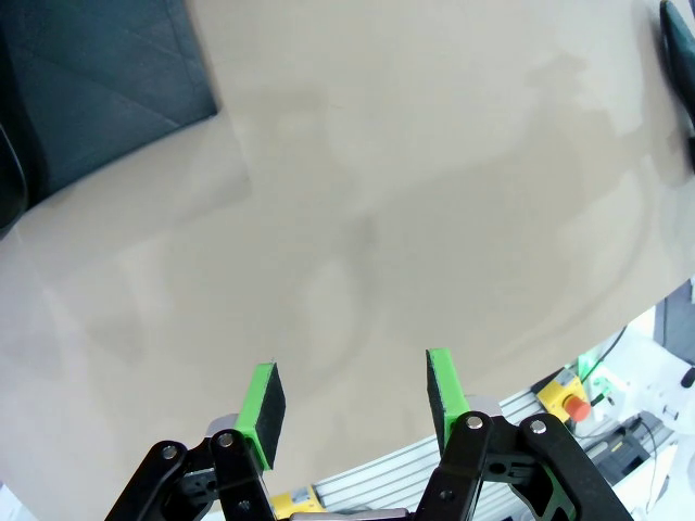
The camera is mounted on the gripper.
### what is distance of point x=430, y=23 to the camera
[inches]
approximately 11.7 in

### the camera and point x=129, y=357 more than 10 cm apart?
yes

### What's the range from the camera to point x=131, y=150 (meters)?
approximately 0.226 m

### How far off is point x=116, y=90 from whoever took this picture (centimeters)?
approximately 20.2 cm

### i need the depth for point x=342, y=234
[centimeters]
approximately 33.6 cm

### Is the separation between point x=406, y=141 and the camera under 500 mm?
yes

